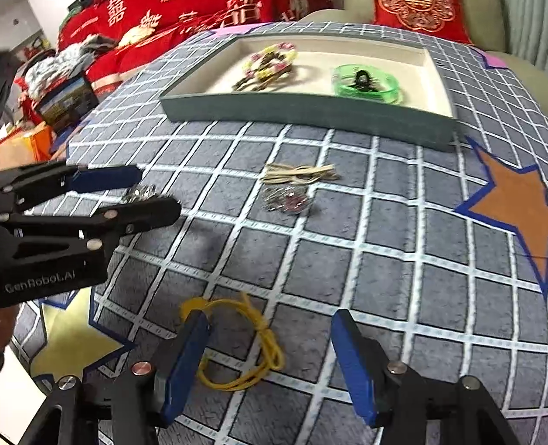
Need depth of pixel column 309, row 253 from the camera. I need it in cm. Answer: It's about 16 cm away.
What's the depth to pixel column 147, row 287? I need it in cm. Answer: It's roughly 16 cm from the lens.
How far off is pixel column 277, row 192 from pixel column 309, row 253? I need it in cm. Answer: Close to 5 cm.
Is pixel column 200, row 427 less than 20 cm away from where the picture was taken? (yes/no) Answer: yes
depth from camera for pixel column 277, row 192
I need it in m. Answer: Somewhere near 0.19 m.
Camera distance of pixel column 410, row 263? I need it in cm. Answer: Roughly 14 cm from the viewpoint.
